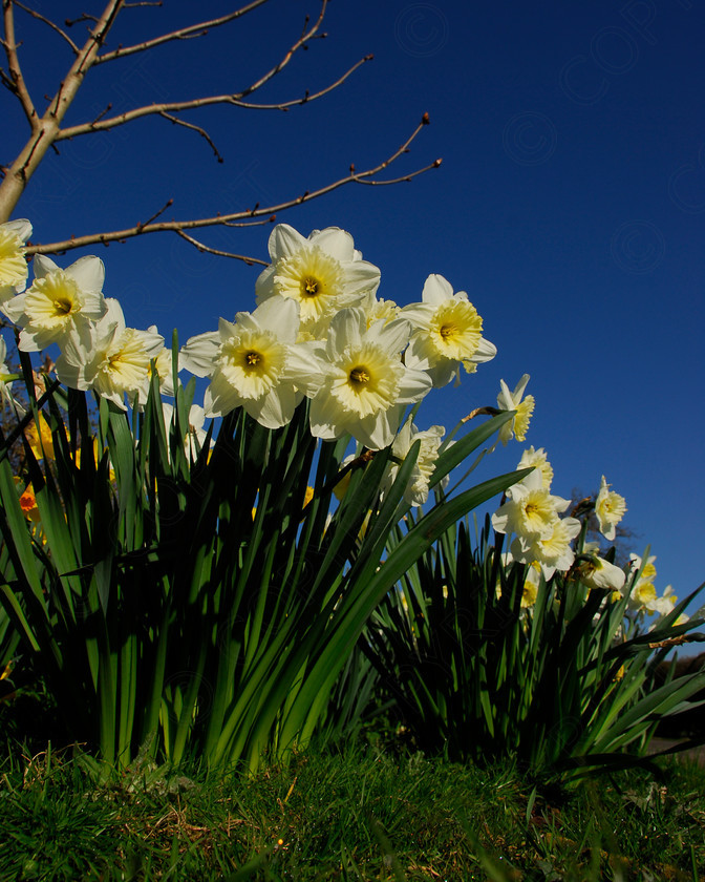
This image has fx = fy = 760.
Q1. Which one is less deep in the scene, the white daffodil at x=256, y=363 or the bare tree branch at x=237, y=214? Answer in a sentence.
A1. Of the white daffodil at x=256, y=363 and the bare tree branch at x=237, y=214, the camera is closer to the white daffodil.

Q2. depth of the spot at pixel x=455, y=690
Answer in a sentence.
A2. The range from the camera to the spot at pixel x=455, y=690 is 77.6 cm.

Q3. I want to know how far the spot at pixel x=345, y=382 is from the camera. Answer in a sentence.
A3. In this image, the depth of the spot at pixel x=345, y=382 is roughly 51.4 cm.

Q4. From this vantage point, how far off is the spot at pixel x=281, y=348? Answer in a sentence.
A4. The spot at pixel x=281, y=348 sits 50.1 cm from the camera.

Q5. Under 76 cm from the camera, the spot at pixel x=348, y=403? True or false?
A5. true

